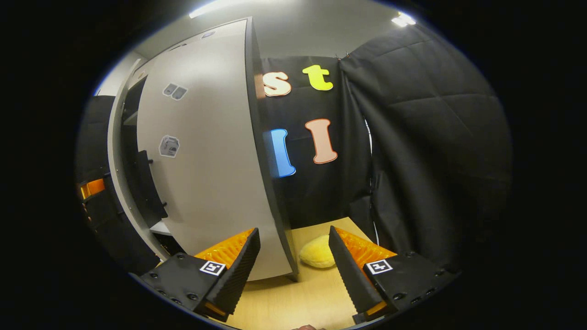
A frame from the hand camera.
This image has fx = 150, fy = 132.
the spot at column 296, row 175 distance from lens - 836 mm.
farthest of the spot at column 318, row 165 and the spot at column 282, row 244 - The spot at column 318, row 165.
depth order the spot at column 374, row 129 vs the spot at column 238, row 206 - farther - The spot at column 374, row 129.
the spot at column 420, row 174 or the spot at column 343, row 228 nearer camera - The spot at column 420, row 174.
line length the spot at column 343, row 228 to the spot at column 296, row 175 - 444 mm.
